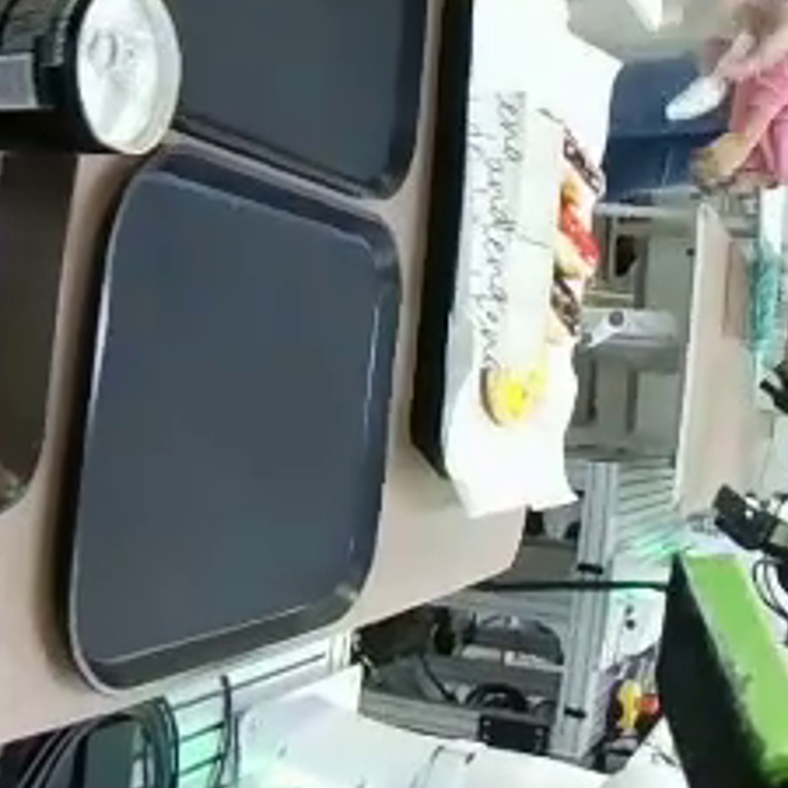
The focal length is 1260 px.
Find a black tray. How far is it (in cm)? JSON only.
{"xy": [250, 306], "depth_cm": 68.0}
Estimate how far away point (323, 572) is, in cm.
78.8
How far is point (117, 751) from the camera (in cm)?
84.0
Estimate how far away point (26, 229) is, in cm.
49.3
